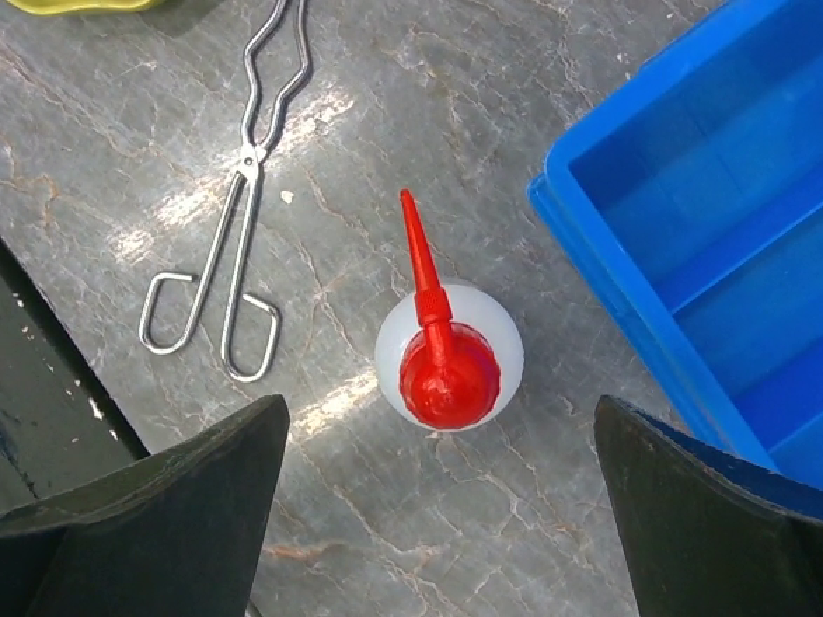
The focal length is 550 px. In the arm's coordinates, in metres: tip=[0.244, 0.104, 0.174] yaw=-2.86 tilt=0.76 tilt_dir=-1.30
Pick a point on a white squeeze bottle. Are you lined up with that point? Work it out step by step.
White squeeze bottle: pixel (450, 349)
Where the gripper would land, going straight down: (438, 402)
Error right in the picture ≈ 0.003 m
Error up in the picture ≈ 0.016 m
Picture right, in the arm's axes = (cos(yaw), sin(yaw)) = (cos(-2.86), sin(-2.86)) = (-0.961, -0.278)
Picture up, in the arm's axes = (-sin(yaw), cos(yaw)) = (0.278, -0.961)
Move = error right × picture right + error up × picture up = 0.003 × (-0.961, -0.278) + 0.016 × (0.278, -0.961) = (0.002, -0.016) m
Goal = tip + move = (0.244, 0.104) + (0.002, -0.016) = (0.246, 0.088) m
Length of the move = √(0.002² + (-0.016)²) = 0.016 m
Lined up (within 0.02 m)? 0.016 < 0.02, so yes
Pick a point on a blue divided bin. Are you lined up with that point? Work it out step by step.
Blue divided bin: pixel (721, 199)
Where the gripper would land, going straight down: (438, 402)
Error right in the picture ≈ 0.153 m
Error up in the picture ≈ 0.080 m
Picture right, in the arm's axes = (cos(yaw), sin(yaw)) = (cos(-2.86), sin(-2.86)) = (-0.961, -0.278)
Picture up, in the arm's axes = (-sin(yaw), cos(yaw)) = (0.278, -0.961)
Move = error right × picture right + error up × picture up = 0.153 × (-0.961, -0.278) + 0.080 × (0.278, -0.961) = (-0.125, -0.119) m
Goal = tip + move = (0.244, 0.104) + (-0.125, -0.119) = (0.119, -0.015) m
Length of the move = √((-0.125)² + (-0.119)²) = 0.173 m
Lined up (within 0.02 m)? 0.173 ≥ 0.02, so no
